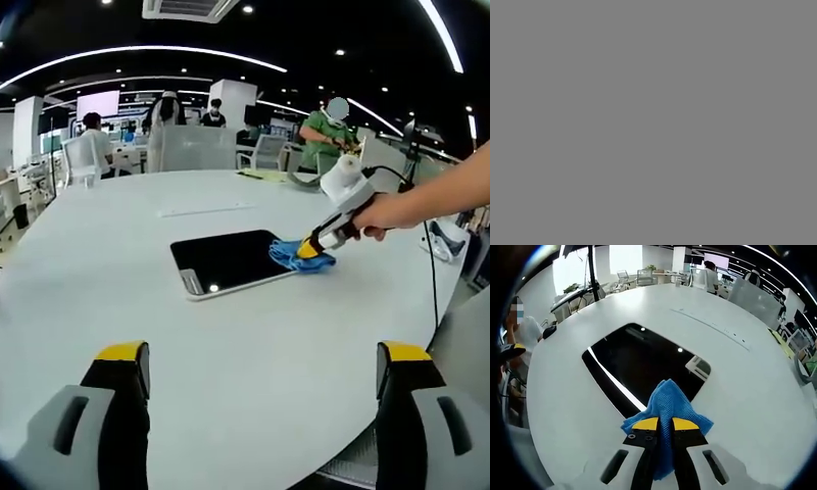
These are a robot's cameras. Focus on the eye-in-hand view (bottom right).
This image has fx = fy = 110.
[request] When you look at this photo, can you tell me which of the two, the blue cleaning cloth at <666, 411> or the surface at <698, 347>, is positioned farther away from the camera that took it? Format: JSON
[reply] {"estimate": "surface at <698, 347>"}
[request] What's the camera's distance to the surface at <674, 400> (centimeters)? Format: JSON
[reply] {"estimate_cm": 12.2}
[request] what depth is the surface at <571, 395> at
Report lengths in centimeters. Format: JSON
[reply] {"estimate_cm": 14.9}
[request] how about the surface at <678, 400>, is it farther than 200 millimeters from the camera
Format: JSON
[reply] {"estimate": false}
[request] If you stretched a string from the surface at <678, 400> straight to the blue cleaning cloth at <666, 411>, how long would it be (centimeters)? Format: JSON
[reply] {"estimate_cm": 2.1}
